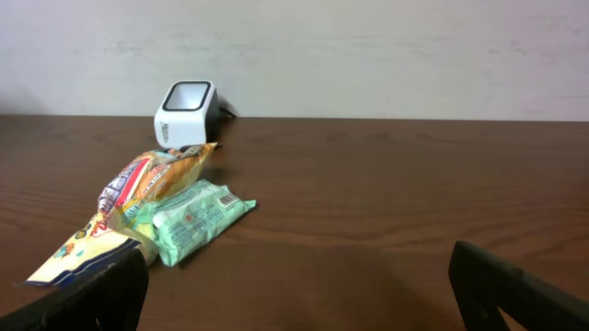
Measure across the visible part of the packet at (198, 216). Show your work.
Real size ≈ 6.4 cm
Edges: (182, 191), (213, 238)
Size in the image = sqrt((213 - 182)^2 + (238 - 191)^2) = 56 px
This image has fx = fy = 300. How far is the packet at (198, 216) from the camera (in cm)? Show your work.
Distance from the camera = focal length * real size / size in the image = 300 * 6.4 / 56 = 34.3 cm
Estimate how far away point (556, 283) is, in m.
0.268
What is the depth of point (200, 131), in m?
0.484
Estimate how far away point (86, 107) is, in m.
0.652
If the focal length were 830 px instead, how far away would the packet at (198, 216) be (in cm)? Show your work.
Distance from the camera = focal length * real size / size in the image = 830 * 6.4 / 56 = 94.9 cm
